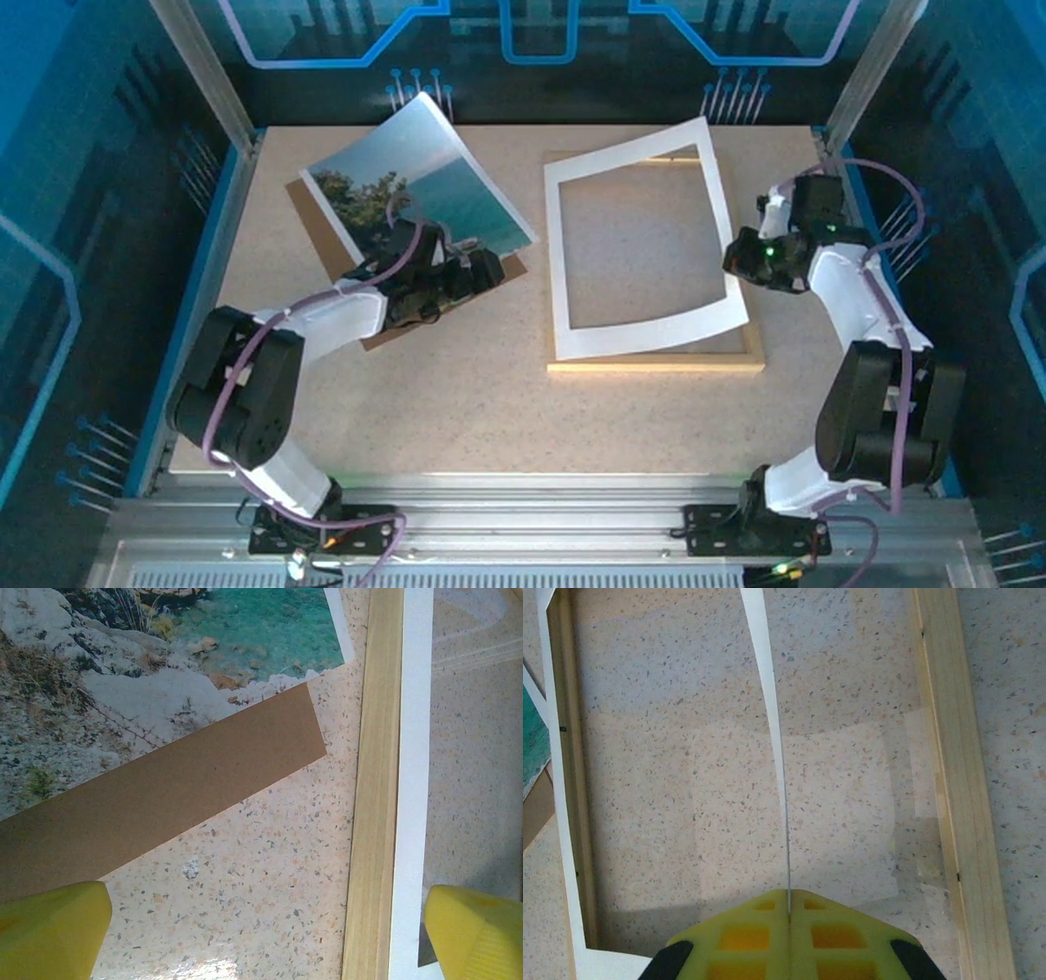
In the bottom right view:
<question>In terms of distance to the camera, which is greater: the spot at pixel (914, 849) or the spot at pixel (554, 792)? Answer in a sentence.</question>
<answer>Between the spot at pixel (914, 849) and the spot at pixel (554, 792), the one lying at greater depth is the spot at pixel (554, 792).</answer>
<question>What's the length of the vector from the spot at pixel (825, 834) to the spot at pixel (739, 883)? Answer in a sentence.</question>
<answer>The spot at pixel (825, 834) and the spot at pixel (739, 883) are 0.078m apart.</answer>
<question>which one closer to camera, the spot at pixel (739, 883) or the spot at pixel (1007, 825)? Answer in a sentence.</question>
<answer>Between the spot at pixel (739, 883) and the spot at pixel (1007, 825), the one closer to the camera is the spot at pixel (1007, 825).</answer>
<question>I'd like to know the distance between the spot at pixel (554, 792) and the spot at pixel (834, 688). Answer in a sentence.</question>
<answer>Taking depth into account, the spot at pixel (554, 792) and the spot at pixel (834, 688) are 0.285m apart.</answer>
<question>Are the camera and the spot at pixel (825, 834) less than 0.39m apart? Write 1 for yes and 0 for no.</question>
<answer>1</answer>
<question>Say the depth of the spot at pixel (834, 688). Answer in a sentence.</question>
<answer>The scene depth at the spot at pixel (834, 688) is 0.208m.</answer>
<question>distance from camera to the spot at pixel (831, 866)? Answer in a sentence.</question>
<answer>From the lens, the spot at pixel (831, 866) is about 0.209m away.</answer>
